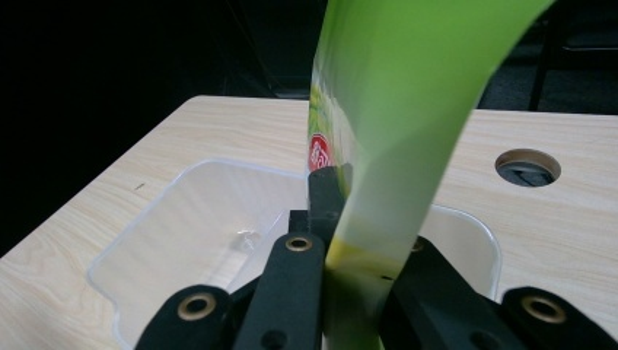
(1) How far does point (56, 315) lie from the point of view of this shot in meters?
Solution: 0.317 m
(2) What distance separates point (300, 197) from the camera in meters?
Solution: 0.236 m
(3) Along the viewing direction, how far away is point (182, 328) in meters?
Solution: 0.053 m
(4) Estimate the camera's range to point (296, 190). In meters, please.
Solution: 0.234 m
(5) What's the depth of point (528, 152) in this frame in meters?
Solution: 0.300 m
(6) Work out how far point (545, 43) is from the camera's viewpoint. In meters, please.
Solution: 0.818 m
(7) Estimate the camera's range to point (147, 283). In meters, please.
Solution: 0.251 m
